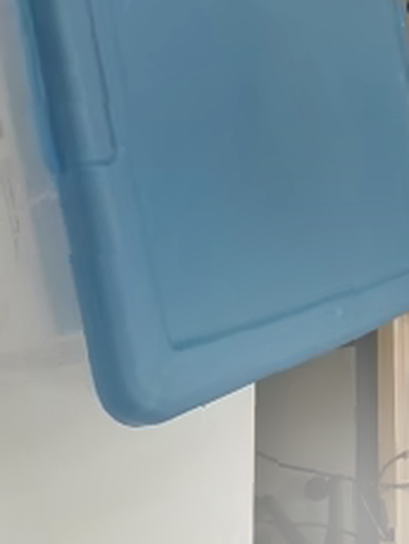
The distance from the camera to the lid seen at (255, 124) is 37.9 cm.
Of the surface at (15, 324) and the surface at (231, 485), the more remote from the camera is the surface at (231, 485).
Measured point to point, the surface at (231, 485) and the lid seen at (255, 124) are 37.5 cm apart.
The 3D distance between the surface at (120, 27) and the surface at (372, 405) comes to 92.9 cm.
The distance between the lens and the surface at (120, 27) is 30.0 cm.
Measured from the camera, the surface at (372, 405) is 112.5 cm away.
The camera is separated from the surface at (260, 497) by 198.9 cm.
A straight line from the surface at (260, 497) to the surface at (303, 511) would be 21.0 cm long.
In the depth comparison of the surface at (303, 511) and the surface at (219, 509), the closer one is the surface at (219, 509).
